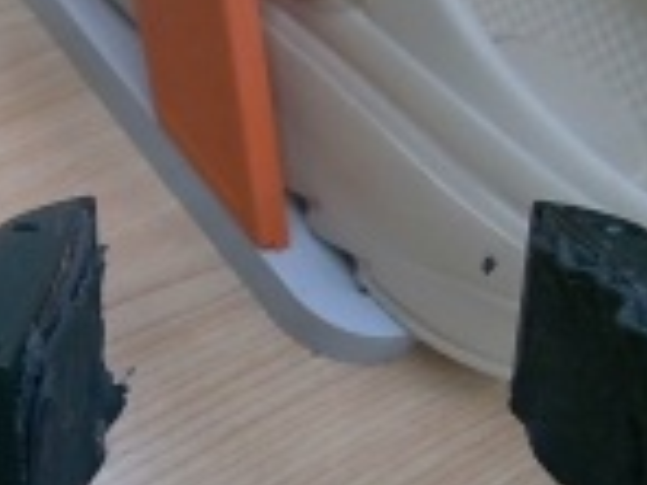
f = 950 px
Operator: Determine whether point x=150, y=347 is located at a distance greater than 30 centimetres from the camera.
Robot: nope
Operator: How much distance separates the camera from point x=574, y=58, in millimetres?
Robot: 202 millimetres
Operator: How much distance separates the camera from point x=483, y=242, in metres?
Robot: 0.165 metres
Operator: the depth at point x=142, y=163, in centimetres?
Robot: 20.7 centimetres
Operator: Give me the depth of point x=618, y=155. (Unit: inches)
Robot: 7.5 inches
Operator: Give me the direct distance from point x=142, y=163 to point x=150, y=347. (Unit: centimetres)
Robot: 4.5 centimetres
